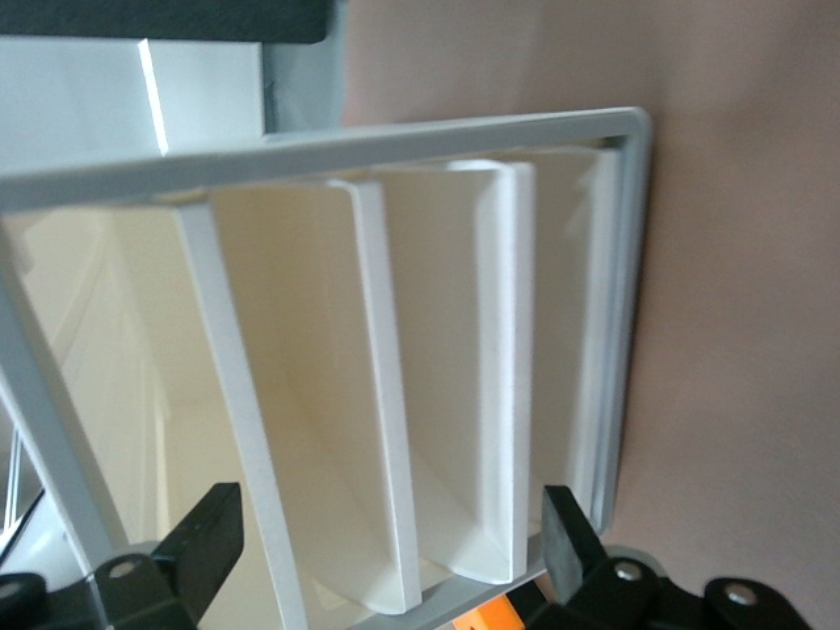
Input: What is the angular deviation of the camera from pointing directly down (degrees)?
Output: 65
